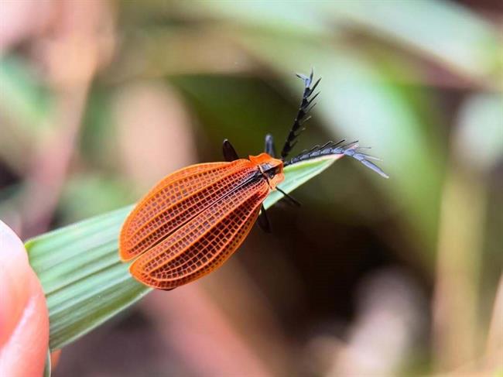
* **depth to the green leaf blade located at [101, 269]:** 49 mm
